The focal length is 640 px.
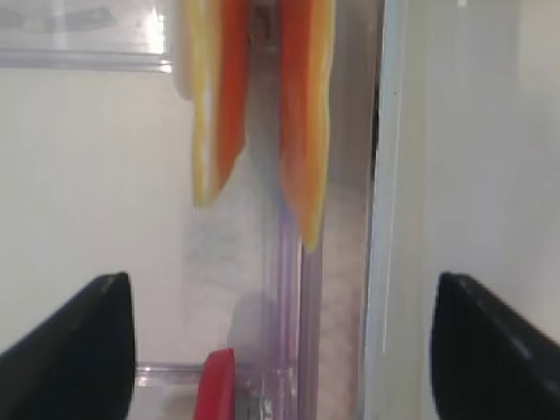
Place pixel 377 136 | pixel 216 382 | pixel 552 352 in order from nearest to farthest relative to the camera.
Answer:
pixel 552 352 < pixel 216 382 < pixel 377 136

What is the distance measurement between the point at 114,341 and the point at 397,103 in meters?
0.152

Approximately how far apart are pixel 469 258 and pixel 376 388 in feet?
0.206

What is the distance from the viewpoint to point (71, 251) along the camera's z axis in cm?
24.8

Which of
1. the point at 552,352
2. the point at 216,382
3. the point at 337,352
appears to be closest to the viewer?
the point at 552,352

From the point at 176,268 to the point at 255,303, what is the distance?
33mm

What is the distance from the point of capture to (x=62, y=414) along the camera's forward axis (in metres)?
0.089

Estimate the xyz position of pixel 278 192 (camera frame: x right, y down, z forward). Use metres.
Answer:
(0.000, -0.007, 0.240)

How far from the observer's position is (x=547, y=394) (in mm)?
79

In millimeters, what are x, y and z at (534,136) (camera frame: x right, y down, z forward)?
(92, -27, 232)

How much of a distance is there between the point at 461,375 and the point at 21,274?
19.4 centimetres

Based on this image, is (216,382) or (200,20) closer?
(200,20)

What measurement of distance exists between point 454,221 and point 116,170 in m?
0.128

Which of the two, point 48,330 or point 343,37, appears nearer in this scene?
point 48,330

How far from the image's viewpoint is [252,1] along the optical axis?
0.217 meters

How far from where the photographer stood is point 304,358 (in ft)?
0.850

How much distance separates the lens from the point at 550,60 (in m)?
0.224

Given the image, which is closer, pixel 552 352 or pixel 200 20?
pixel 552 352

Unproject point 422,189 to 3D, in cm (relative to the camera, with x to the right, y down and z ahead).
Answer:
(5.3, -0.8, 23.9)

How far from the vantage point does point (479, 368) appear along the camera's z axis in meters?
0.098

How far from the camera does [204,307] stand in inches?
10.00

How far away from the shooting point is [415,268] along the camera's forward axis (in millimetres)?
248

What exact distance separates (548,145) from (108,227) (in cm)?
16.6
